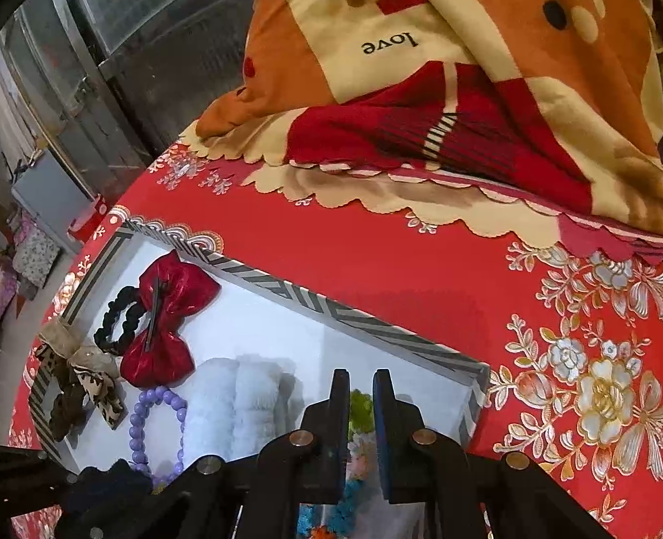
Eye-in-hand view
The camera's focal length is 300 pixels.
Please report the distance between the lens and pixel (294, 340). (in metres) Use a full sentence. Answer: Relative to the camera, pixel (294, 340) sits at a depth of 0.172 m.
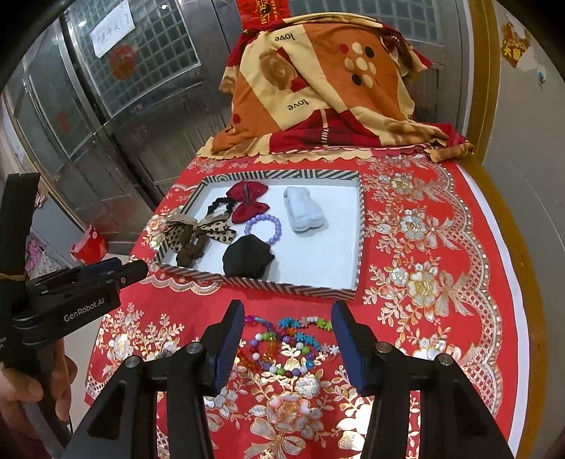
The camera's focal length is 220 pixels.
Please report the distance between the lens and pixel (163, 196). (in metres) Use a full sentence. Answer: Relative to the camera, pixel (163, 196) sits at a depth of 1.195 m.
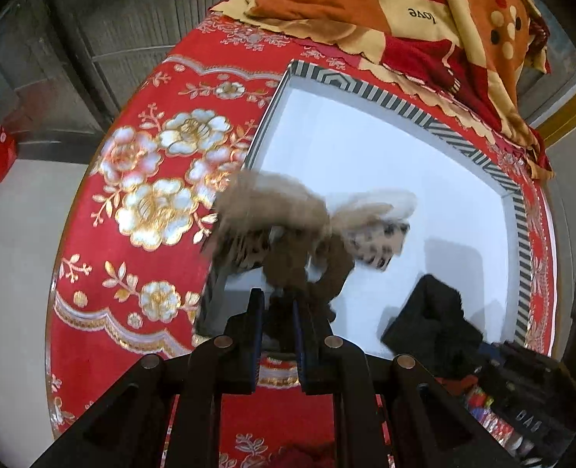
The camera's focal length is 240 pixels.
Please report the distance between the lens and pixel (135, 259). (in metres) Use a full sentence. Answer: Relative to the camera, pixel (135, 259) sits at a depth of 0.145 m.
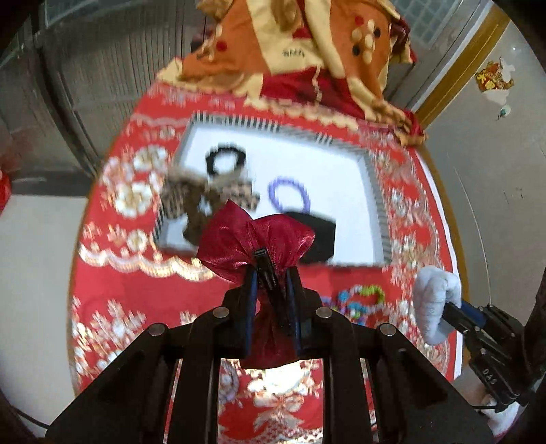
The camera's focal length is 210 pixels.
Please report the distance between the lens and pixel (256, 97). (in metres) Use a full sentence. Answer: Relative to the camera, pixel (256, 97) sits at a depth of 0.401 m.
